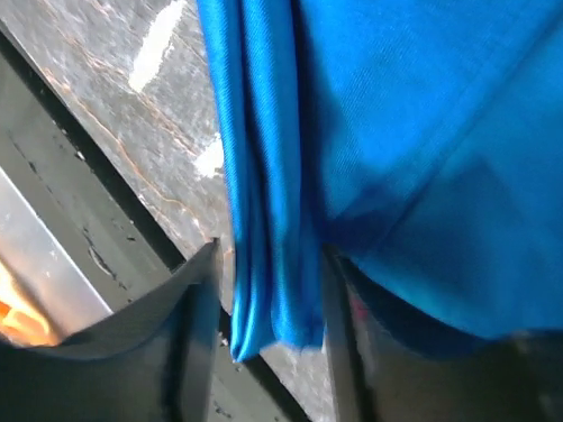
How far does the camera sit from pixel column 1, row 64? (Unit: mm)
253
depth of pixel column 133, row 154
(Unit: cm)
21.3
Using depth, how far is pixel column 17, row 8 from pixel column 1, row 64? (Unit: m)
0.055
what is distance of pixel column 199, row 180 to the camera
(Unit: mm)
190
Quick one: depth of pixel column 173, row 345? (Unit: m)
0.078
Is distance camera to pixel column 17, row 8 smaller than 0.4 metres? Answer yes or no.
Yes.
